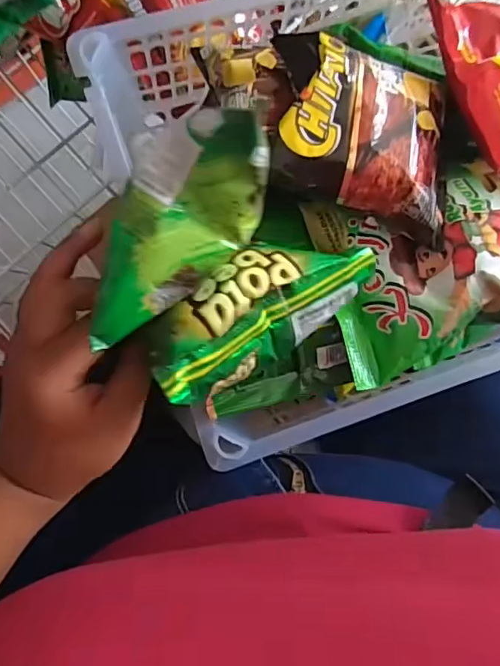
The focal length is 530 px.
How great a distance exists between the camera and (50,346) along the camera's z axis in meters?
0.273

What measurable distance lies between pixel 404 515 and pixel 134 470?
0.188 m

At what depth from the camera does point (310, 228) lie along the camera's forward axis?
37.8 centimetres

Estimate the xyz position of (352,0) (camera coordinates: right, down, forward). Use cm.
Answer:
(7.8, -25.3, 38.8)

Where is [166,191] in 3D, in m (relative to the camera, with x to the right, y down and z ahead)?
(-0.038, -0.065, 0.240)

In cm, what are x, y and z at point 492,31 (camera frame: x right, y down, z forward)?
(16.3, -20.3, 34.2)

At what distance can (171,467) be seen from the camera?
40.0cm

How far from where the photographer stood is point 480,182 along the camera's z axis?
357 mm

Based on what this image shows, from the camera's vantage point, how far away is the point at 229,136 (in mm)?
213

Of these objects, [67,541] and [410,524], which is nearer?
[410,524]

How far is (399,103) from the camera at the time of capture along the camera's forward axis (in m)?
0.333

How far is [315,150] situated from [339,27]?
6.11 inches

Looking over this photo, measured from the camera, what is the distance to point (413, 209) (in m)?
0.336

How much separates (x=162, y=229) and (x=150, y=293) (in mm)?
30

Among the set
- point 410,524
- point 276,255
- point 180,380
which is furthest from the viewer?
point 410,524

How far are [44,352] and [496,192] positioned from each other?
0.303m

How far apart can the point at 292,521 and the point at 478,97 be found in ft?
0.967

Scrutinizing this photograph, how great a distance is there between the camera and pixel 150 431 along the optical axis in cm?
39.5

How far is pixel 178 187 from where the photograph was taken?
24.3 cm

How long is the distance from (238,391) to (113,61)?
0.249m

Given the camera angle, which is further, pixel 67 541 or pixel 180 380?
pixel 67 541

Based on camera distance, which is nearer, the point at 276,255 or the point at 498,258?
the point at 276,255

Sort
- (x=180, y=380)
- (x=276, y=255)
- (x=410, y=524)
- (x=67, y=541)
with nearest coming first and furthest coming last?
1. (x=180, y=380)
2. (x=276, y=255)
3. (x=410, y=524)
4. (x=67, y=541)
